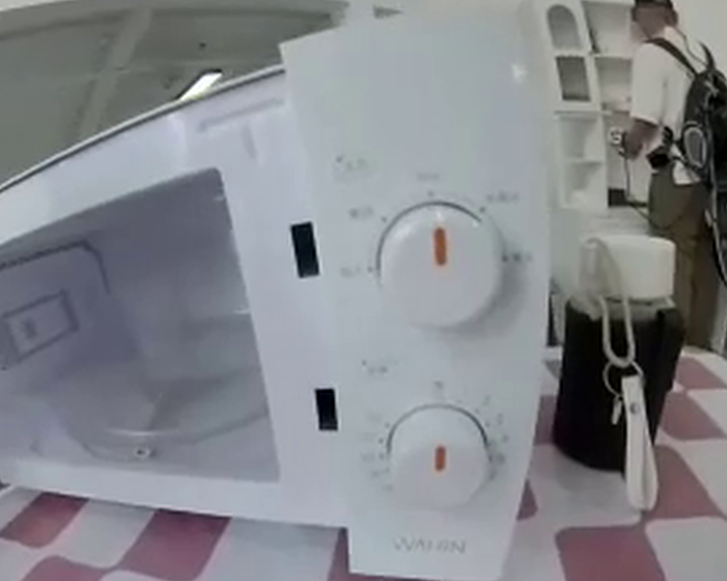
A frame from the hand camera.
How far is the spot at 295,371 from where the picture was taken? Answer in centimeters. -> Estimated at 20.0 centimeters.
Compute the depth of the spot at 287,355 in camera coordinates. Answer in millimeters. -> It's roughly 198 millimeters from the lens.
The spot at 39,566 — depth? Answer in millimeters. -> The depth is 180 millimeters.
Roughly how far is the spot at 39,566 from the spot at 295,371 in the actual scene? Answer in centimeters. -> Approximately 24.2 centimeters.
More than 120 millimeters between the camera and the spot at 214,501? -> Yep
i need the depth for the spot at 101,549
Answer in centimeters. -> Estimated at 20.6 centimeters.
